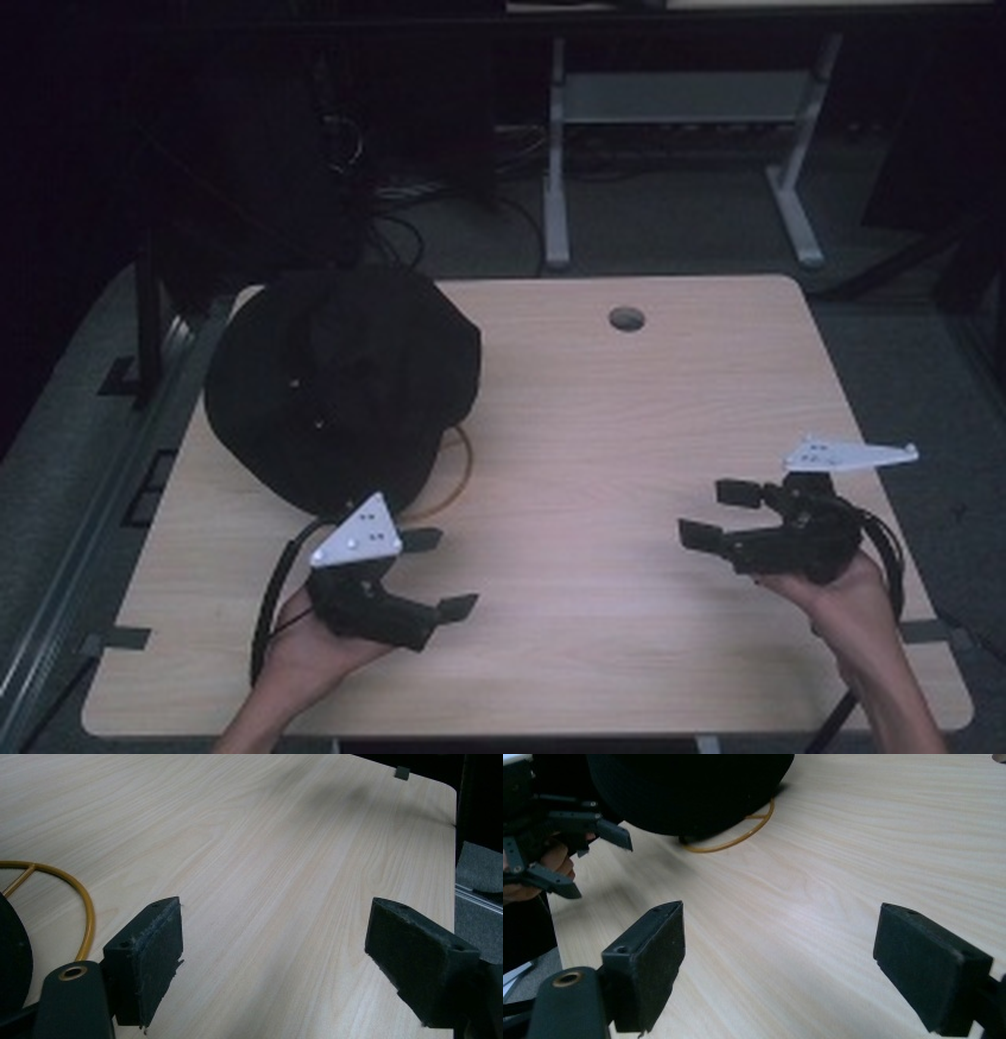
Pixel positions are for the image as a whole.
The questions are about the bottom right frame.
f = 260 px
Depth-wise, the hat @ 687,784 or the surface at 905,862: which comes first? the surface at 905,862
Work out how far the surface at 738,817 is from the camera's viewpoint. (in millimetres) 377 millimetres
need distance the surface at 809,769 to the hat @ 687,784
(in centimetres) 22 centimetres
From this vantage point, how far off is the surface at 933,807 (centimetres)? 27 centimetres
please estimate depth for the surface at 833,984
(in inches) 7 inches
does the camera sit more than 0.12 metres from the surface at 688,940 yes
